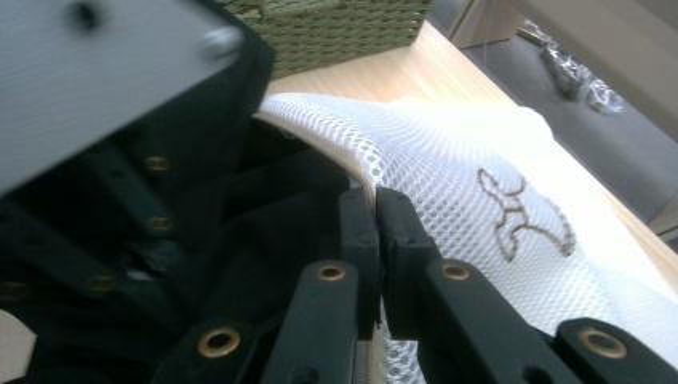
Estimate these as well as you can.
The distance between the lens and the spot at pixel (443,95) is 41.5 centimeters.
The spot at pixel (584,40) is at a depth of 125.1 centimeters.
Seen from the camera, the spot at pixel (392,61) lies at a depth of 42.9 centimeters.
Of the spot at pixel (365,272) and the spot at pixel (630,39), the more distant from the viewpoint is the spot at pixel (630,39).
